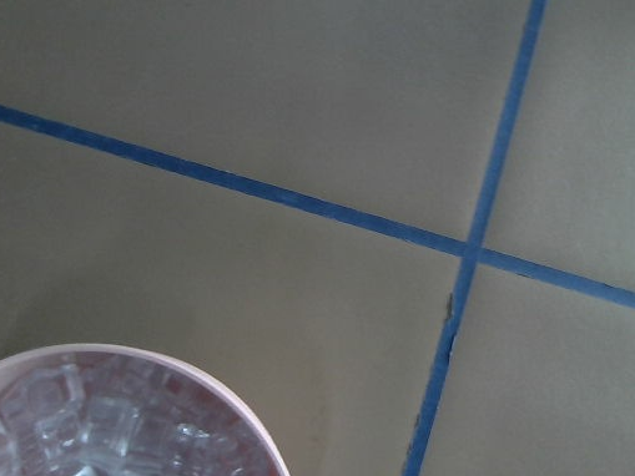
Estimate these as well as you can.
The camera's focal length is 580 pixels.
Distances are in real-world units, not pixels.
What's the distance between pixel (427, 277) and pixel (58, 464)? 0.230 m
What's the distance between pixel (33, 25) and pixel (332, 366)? 0.294 m
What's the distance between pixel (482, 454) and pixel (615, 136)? 0.221 m
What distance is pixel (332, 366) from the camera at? 0.365 m
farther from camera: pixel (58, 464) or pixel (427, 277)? pixel (427, 277)
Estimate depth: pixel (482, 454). 0.360 m
